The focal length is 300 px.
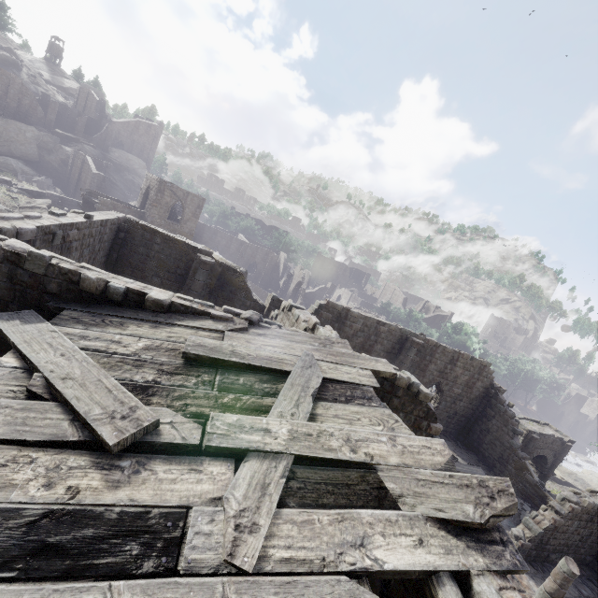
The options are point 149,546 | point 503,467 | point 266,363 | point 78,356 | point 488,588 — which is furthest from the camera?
point 503,467

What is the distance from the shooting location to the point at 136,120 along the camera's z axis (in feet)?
217

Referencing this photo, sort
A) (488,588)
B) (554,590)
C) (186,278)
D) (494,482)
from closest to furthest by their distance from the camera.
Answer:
(488,588), (494,482), (554,590), (186,278)

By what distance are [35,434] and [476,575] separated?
5883 millimetres

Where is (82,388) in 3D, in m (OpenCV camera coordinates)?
(-3.26, 1.35, 4.51)

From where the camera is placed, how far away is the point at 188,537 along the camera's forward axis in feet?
10.8

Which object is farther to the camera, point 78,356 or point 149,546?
point 78,356

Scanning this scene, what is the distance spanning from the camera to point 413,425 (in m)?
10.4

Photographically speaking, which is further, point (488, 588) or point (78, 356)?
point (78, 356)

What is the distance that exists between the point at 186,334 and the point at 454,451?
77.5 feet

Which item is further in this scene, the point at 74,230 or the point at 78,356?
the point at 74,230

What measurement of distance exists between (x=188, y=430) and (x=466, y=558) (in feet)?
13.4

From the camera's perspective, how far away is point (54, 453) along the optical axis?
3.76 metres

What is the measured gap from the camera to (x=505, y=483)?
445cm

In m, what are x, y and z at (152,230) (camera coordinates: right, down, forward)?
(-7.60, -3.57, 15.54)

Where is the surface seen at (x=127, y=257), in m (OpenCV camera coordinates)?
(-8.99, -2.18, 15.68)

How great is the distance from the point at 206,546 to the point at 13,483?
2.30 m

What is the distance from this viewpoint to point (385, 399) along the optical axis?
32.4ft

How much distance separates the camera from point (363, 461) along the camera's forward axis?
4.81 metres

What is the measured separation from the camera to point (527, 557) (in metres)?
14.4

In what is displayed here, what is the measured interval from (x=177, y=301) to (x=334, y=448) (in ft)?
16.7

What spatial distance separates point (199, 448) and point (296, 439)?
1469 mm

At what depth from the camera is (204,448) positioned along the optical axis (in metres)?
4.28
